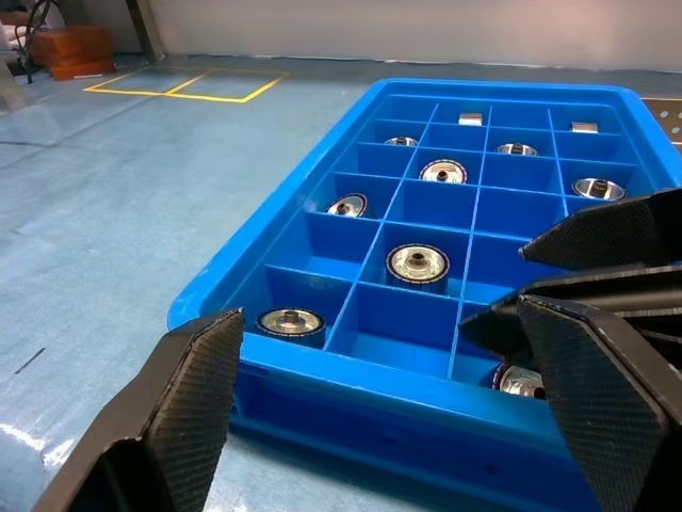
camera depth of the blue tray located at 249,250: 21.0 cm
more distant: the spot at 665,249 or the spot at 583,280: the spot at 665,249
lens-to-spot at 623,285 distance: 11.5 cm
